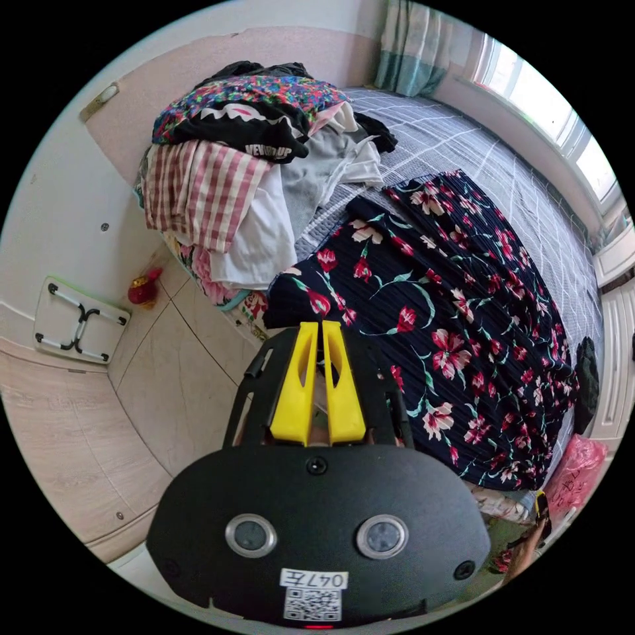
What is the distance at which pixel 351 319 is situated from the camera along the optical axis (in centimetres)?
29.2

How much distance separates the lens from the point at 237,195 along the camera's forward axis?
0.239 metres

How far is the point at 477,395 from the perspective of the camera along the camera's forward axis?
26.7cm

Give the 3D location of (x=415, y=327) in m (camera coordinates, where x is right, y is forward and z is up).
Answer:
(0.162, 0.293, -0.008)

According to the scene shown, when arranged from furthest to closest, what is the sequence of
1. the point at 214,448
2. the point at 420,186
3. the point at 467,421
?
1. the point at 214,448
2. the point at 420,186
3. the point at 467,421

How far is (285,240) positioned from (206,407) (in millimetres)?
886

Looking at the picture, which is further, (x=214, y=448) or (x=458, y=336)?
(x=214, y=448)

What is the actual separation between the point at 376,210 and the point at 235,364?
80.5 centimetres

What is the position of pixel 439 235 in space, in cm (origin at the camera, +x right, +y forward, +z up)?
(24.7, 31.6, 18.3)

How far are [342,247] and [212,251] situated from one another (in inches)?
9.59

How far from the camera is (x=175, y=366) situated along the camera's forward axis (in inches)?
31.14

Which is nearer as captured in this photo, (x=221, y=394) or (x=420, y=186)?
(x=420, y=186)

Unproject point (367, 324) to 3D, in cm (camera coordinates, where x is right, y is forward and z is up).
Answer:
(7.4, 29.1, -0.2)

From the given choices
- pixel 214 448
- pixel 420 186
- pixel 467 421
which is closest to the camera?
pixel 467 421

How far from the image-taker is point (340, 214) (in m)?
0.338

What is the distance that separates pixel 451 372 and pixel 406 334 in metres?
0.116

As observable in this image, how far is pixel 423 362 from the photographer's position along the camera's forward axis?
28.0 cm

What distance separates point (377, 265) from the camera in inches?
12.21

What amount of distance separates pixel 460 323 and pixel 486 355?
4.00 inches

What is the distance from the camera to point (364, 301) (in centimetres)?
29.8

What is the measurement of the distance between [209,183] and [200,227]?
3.08 inches

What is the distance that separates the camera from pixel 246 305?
321 millimetres

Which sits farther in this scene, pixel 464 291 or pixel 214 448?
pixel 214 448
